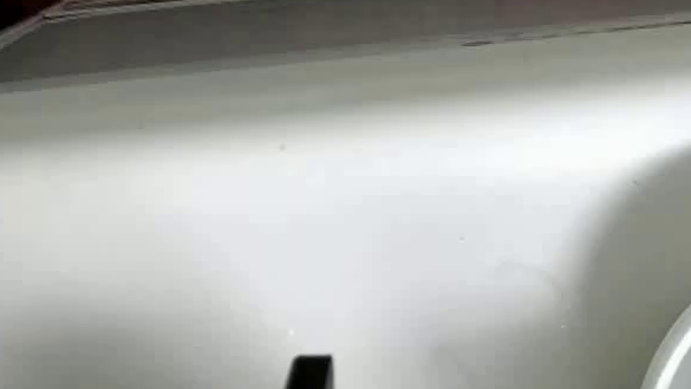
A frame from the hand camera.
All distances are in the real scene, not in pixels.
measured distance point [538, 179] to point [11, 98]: 7.4 inches
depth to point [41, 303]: 12.5 inches
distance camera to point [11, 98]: 12.4 inches
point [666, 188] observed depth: 12.7 inches
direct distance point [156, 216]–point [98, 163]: 1.0 inches
